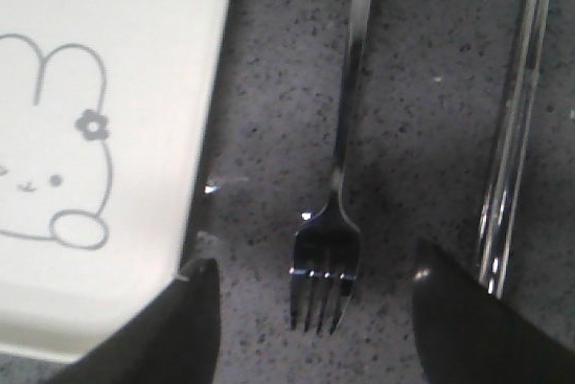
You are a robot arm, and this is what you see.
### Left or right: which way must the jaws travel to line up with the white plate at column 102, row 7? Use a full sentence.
In the photo, the white plate is found to the left of the gripper.

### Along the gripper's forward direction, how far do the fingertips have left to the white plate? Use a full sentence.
The white plate lies ahead of the gripper tips, along the gripper axis, by 0.092 m.

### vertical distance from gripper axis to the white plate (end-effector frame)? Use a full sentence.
In the eye-in-hand camera, the up/down gap between the gripper's aim and the white plate is 0.055 m up.

